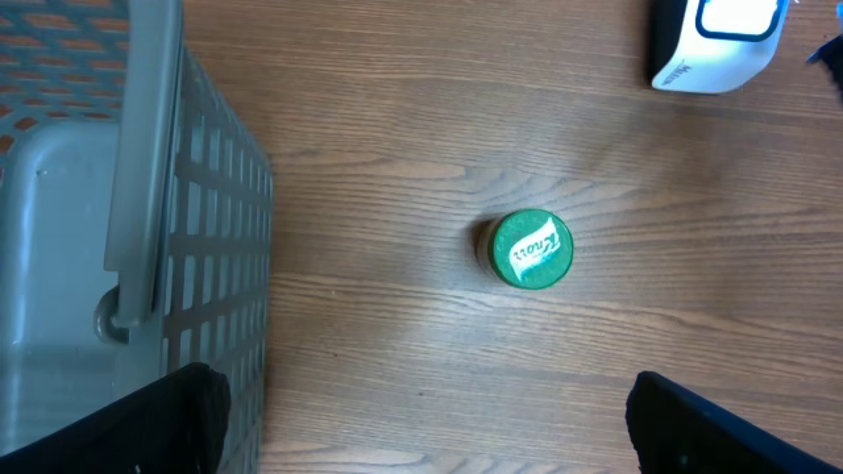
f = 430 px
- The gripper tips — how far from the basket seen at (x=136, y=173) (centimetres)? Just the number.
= 12.5
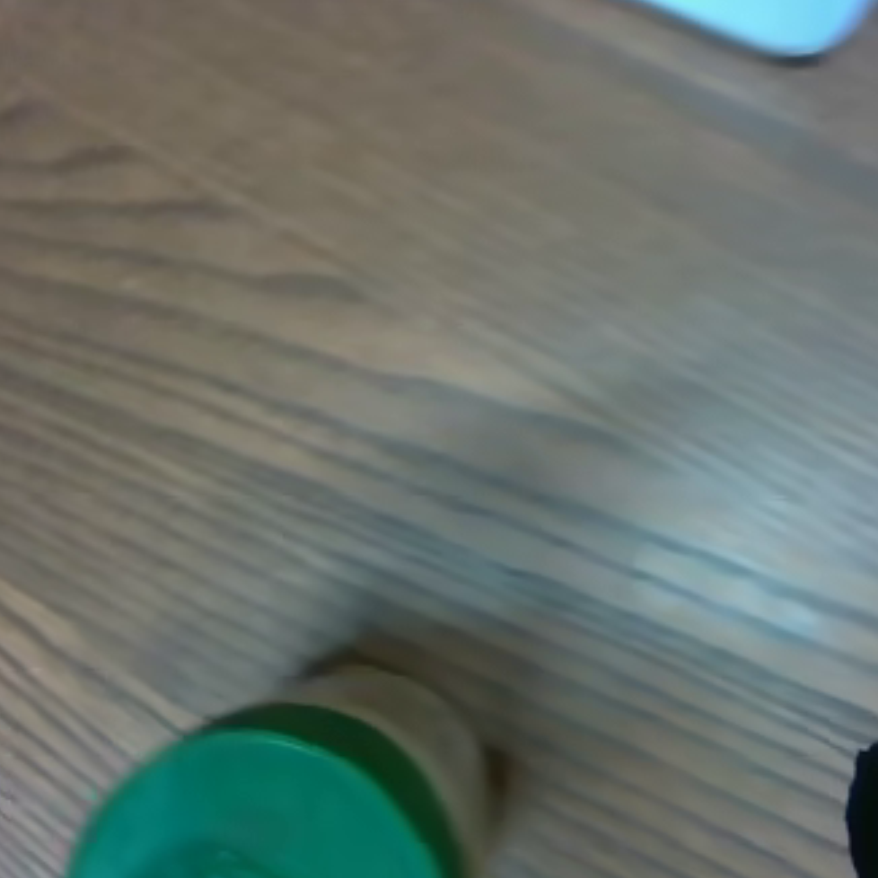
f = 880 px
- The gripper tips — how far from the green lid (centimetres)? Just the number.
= 5.6
